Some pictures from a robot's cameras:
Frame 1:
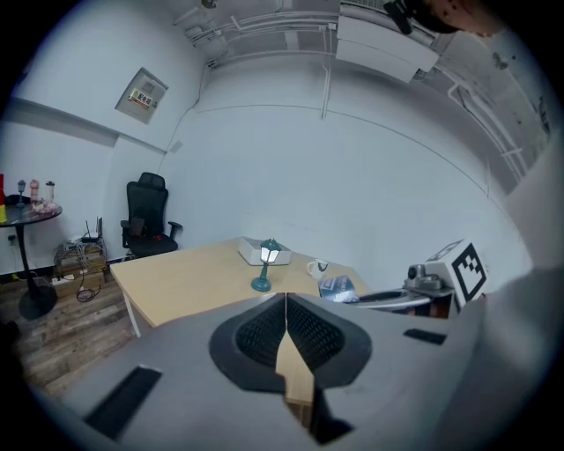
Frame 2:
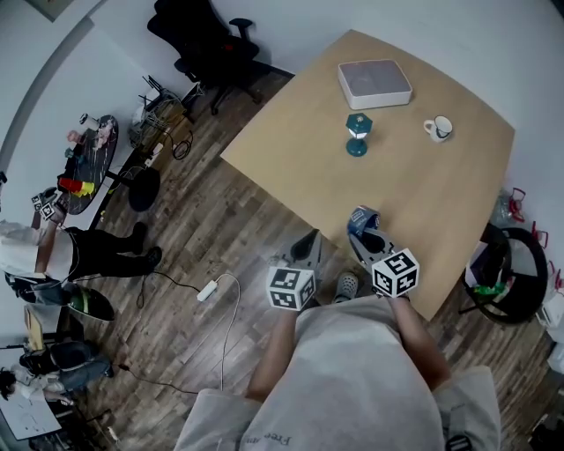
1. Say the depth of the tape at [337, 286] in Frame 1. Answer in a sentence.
The range from the camera to the tape at [337, 286] in Frame 1 is 6.6 inches.
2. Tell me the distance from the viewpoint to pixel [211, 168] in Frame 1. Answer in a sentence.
Pixel [211, 168] in Frame 1 lies at roughly 48.9 inches from the camera.
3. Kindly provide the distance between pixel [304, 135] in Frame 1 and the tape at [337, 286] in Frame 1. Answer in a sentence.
The vector from pixel [304, 135] in Frame 1 to the tape at [337, 286] in Frame 1 has a length of 49.9 inches.
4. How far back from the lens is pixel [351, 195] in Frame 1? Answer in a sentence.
Pixel [351, 195] in Frame 1 sits 39.6 inches from the camera.
